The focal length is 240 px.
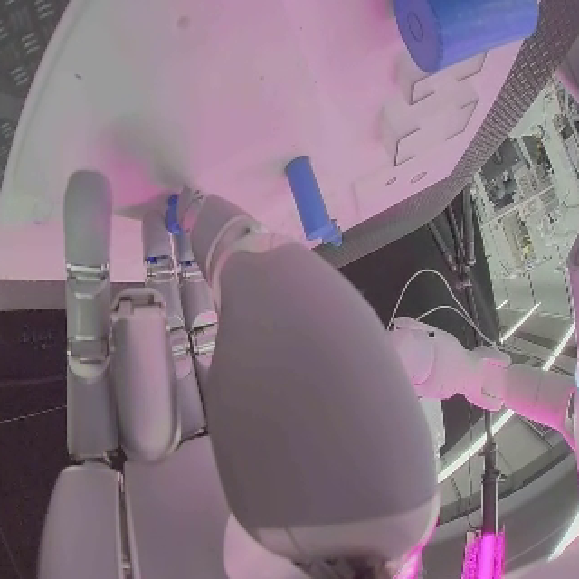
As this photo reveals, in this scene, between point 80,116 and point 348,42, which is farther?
point 348,42

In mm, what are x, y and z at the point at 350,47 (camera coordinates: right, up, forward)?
(31, 87, 89)

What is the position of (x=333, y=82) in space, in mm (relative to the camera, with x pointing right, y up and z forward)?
(25, 83, 106)

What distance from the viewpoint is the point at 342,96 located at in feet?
0.39

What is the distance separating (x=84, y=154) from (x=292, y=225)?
8.42 inches

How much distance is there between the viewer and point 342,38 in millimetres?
84

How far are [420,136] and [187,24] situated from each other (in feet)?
0.50

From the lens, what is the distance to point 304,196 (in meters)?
0.14

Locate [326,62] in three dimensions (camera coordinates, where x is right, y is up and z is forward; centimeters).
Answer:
(2.0, 8.3, 9.4)

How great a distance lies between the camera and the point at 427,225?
749mm

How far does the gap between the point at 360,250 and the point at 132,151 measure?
2.108ft

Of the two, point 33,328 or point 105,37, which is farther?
point 33,328

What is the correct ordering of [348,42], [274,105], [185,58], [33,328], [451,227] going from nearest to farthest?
[185,58]
[348,42]
[274,105]
[33,328]
[451,227]

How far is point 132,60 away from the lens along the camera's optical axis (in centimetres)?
5.5

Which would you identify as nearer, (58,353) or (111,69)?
(111,69)

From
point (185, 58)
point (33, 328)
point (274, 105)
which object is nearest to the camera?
point (185, 58)

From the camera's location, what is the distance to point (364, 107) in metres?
0.13

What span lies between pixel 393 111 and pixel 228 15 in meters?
0.12

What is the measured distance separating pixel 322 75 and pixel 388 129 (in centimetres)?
6.9

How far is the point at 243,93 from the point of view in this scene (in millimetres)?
93

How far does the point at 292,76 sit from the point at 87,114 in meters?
0.09

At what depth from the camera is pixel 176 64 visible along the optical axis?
0.217 feet

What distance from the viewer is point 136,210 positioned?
12.7 cm
